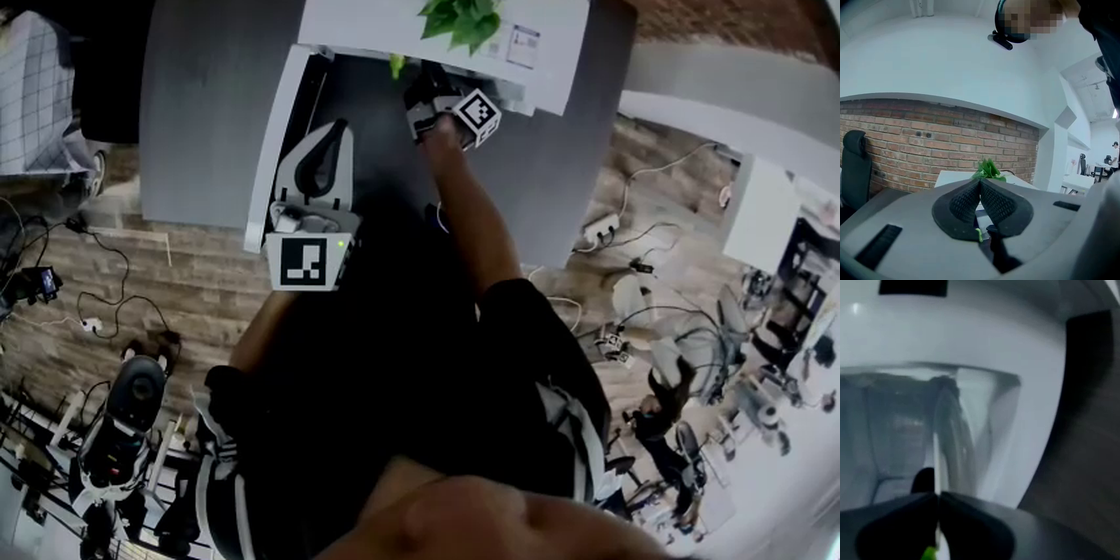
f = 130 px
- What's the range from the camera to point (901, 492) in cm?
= 26.3
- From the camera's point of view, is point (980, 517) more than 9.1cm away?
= no
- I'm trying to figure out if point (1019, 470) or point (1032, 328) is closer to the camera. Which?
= point (1032, 328)
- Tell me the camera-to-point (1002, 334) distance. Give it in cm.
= 5.3
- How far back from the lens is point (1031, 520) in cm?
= 5.8
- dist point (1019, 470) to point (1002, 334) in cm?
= 7.9
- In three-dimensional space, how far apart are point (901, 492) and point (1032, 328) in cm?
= 38.7
